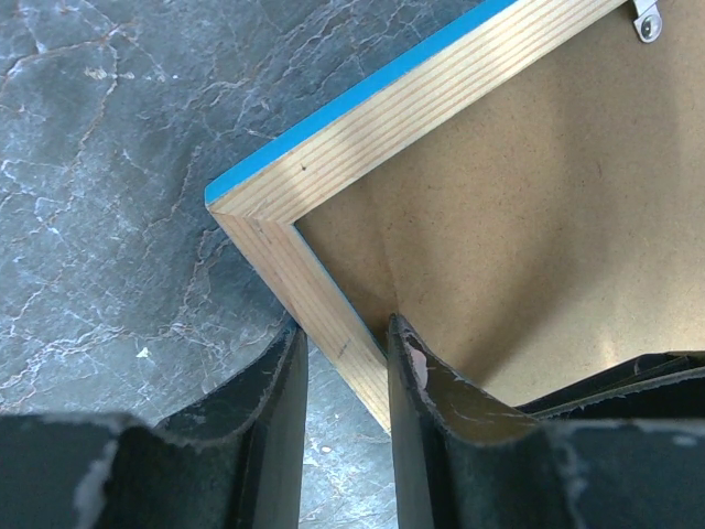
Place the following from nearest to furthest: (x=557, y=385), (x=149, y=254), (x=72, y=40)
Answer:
(x=72, y=40) < (x=149, y=254) < (x=557, y=385)

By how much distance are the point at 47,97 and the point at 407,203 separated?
94 mm

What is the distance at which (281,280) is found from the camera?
13.1 cm

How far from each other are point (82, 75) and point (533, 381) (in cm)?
17.6

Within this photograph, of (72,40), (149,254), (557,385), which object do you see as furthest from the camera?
(557,385)

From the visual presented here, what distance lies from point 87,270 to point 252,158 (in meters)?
0.06

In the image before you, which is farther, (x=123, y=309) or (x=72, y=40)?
(x=123, y=309)

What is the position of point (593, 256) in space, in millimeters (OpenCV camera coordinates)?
(84, -3, 165)

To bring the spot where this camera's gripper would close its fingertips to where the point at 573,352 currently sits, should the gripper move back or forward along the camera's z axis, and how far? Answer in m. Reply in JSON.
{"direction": "forward", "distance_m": 0.032}

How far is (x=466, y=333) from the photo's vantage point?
165mm

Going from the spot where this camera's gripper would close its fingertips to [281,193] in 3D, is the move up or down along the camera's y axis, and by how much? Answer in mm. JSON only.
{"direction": "up", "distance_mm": 37}

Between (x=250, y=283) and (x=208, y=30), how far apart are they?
69 millimetres

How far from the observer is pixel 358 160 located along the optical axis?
0.12 m

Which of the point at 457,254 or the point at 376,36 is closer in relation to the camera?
the point at 376,36

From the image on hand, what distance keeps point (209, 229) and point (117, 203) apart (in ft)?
0.08

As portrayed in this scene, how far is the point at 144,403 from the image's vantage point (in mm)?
150

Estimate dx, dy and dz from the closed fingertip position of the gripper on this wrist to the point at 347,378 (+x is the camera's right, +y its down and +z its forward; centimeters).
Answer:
(0.0, 1.7, 0.3)

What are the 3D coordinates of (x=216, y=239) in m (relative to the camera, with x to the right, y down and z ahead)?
(-0.039, -0.007, 0.135)

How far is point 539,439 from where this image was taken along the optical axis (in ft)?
0.11

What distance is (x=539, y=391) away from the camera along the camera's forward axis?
0.18m

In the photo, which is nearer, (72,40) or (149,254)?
(72,40)

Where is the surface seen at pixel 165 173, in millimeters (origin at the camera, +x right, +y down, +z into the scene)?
(-49, -24, 125)

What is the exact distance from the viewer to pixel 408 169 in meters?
0.13

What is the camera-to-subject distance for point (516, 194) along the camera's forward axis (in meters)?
0.15

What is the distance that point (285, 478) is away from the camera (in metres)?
0.08

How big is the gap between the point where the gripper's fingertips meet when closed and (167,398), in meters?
0.06

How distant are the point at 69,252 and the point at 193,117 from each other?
0.05 m
